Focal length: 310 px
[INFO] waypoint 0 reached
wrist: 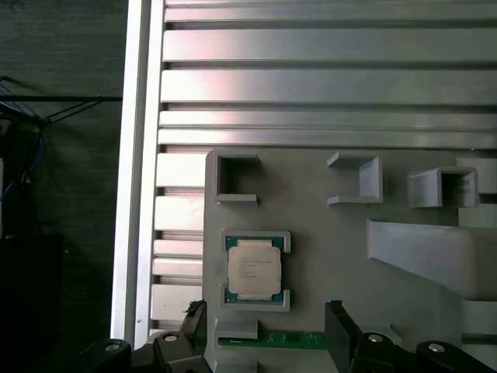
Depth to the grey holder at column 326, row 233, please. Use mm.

I'd estimate 265 millimeters.

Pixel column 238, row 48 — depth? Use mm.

I'd say 289 millimeters.

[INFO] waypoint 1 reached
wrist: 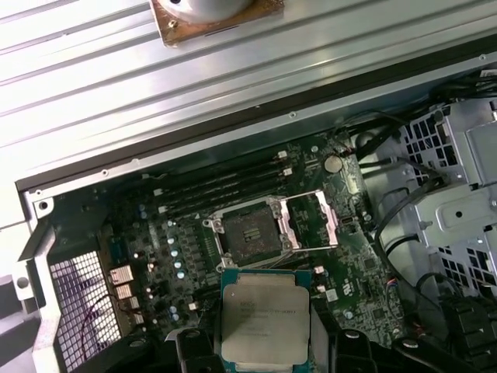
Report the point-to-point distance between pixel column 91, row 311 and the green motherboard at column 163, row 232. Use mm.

About 110 millimeters apart.

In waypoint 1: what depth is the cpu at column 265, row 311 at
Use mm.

Its depth is about 151 millimeters.

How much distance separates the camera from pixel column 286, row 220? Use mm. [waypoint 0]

I'd say 268 millimeters.

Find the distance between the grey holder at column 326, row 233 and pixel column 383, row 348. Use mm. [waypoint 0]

I get 166 millimeters.

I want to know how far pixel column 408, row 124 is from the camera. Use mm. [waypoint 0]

Approximately 274 millimeters.

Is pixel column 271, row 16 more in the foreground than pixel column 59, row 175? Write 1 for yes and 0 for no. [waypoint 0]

1

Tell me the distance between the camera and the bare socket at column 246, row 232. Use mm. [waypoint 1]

360 millimeters, roughly.

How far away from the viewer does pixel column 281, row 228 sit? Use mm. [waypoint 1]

351 millimeters or so.

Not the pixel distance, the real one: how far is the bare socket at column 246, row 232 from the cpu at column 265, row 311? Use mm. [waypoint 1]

About 209 millimeters.

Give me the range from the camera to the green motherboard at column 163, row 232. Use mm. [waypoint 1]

Roughly 363 millimeters.

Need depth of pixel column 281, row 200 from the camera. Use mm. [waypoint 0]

Somewhere near 270 millimeters.

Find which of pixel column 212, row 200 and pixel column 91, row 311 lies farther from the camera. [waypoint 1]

That's pixel column 212, row 200.

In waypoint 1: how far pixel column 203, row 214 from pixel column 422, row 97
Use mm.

I'd say 275 millimeters.

